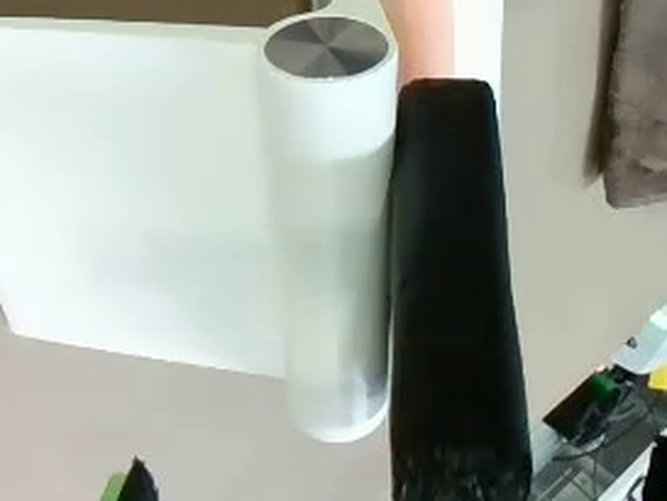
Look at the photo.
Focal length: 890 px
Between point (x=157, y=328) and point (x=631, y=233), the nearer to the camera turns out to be point (x=157, y=328).
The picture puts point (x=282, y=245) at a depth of 18.4 cm.
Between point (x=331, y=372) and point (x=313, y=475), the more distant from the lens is point (x=313, y=475).
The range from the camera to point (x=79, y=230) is 21.0 cm.
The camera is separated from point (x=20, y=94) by 18.5 cm.
